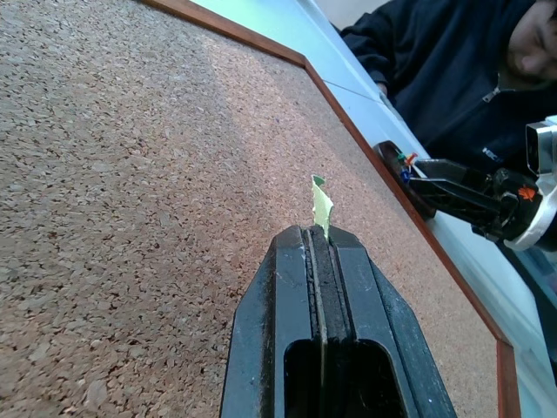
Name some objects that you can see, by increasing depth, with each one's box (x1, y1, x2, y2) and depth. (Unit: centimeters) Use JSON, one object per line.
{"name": "cork board", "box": [0, 0, 498, 418], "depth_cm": 11.0}
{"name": "colorful push pin", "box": [400, 169, 412, 184], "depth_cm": 31.0}

